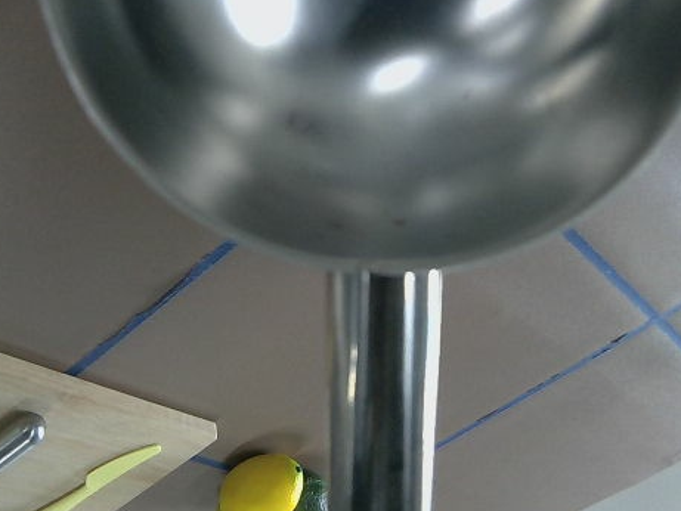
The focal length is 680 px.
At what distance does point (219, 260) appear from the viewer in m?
0.464

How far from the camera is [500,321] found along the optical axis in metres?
0.602

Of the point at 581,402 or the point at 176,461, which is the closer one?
the point at 176,461

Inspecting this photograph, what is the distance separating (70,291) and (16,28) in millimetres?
194

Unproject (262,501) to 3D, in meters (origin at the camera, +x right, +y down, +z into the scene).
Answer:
(-0.073, 0.226, 0.642)

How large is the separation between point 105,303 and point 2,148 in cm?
14.4

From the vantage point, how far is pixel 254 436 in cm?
65.0

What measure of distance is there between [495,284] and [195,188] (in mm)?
468

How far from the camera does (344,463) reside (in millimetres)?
115

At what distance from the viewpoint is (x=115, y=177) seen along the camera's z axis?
1.283 ft

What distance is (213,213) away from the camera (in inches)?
4.52

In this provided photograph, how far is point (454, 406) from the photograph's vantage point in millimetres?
701

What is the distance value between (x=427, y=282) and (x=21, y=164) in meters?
0.324

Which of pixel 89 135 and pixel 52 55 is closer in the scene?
pixel 52 55

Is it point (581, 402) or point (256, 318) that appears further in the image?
point (581, 402)

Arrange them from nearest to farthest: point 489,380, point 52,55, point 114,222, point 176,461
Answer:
point 52,55, point 114,222, point 176,461, point 489,380

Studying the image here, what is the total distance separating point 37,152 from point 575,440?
0.703 m

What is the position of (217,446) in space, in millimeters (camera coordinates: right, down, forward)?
(-115, 179, 647)

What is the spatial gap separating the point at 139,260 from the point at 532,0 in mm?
361

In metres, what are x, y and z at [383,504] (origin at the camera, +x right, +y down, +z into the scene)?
(0.007, 0.040, 0.114)

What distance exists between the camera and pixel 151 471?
620 mm

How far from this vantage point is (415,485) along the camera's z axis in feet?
0.378

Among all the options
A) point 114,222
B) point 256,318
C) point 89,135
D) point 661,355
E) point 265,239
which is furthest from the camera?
point 661,355
